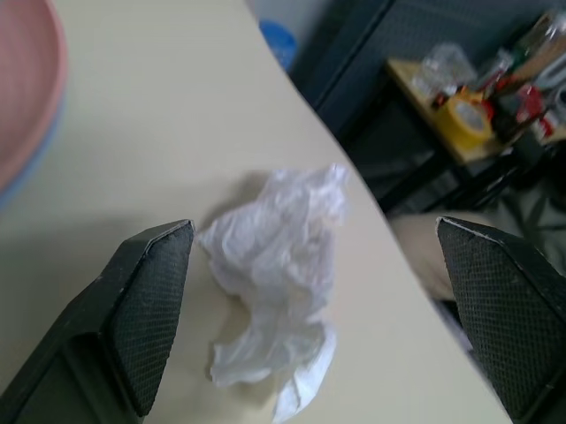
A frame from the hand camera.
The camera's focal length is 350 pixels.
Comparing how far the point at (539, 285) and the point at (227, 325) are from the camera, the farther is the point at (227, 325).
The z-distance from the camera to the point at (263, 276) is 5 inches.
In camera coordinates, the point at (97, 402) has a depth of 2 inches.
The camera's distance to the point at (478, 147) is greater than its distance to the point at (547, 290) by 30 inches.
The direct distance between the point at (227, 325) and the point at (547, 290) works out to 4 inches.
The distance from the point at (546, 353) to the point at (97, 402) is 3 inches.
